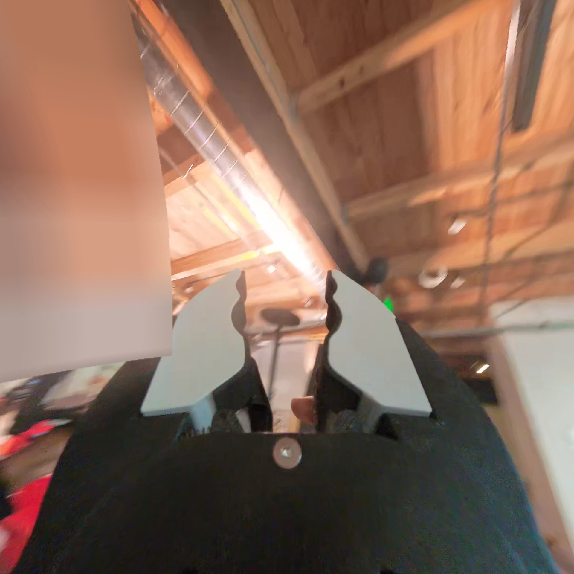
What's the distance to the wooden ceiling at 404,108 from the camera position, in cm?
approximately 205.2 cm
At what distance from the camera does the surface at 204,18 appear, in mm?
approximately 1174 mm
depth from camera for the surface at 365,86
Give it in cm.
approximately 196.0 cm
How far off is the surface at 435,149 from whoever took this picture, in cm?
approximately 228.6 cm
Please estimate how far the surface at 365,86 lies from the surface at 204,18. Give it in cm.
approximately 134.7 cm
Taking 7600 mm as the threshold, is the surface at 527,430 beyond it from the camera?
nope
